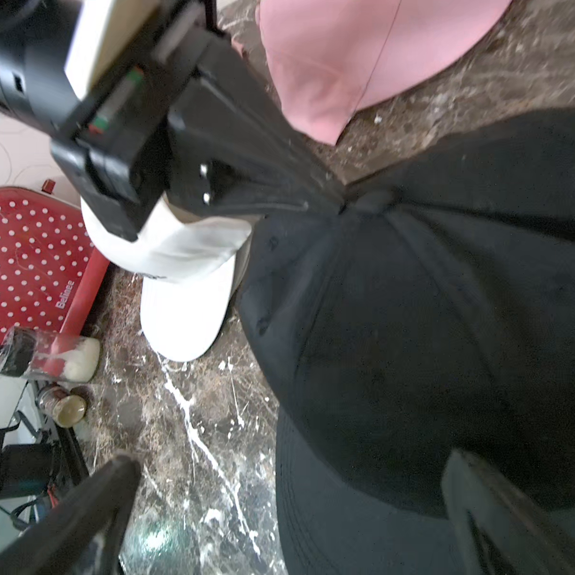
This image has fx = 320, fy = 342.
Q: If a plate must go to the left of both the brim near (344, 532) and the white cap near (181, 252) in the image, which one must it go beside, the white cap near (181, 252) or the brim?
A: The white cap.
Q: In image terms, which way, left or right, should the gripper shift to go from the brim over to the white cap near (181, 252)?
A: Left.
